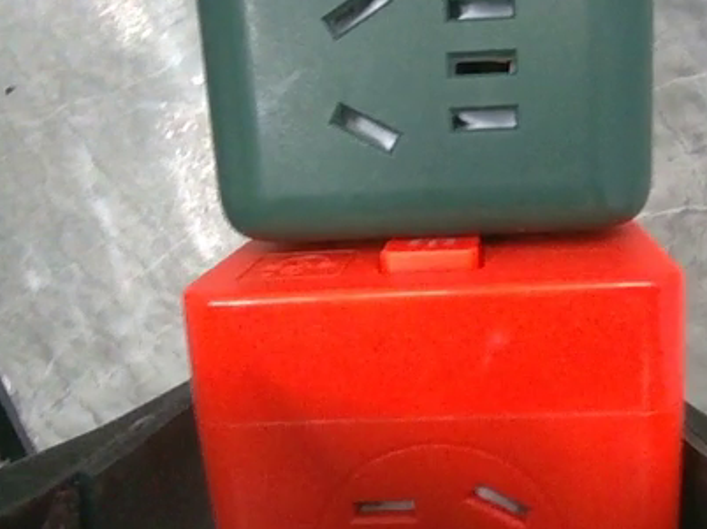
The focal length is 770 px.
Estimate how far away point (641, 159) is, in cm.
9.2
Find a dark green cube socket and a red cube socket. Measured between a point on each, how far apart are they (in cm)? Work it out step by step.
Dark green cube socket: at (426, 2), depth ≈ 8.8 cm
Red cube socket: at (437, 375), depth ≈ 8.8 cm
Offset in the image plane ≈ 4.3 cm
Depth offset = 8.8 - 8.8 = 0.0 cm
Total distance = sqrt(offset in the image plane^2 + depth offset^2) = sqrt(4.3^2 + 0.0^2) = 4.3 cm
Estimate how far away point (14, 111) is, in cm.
15.3
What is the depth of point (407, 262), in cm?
9.2
